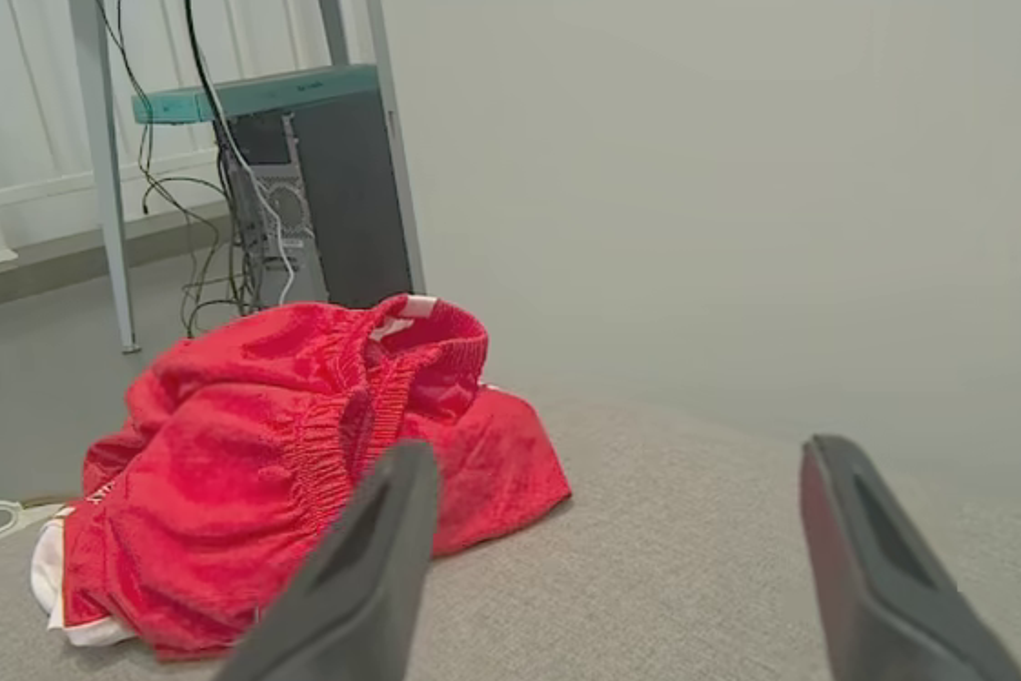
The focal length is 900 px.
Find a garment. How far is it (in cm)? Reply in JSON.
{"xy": [264, 459], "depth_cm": 35.2}
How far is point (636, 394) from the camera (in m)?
0.891
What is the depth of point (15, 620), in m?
0.390
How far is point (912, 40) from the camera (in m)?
0.614
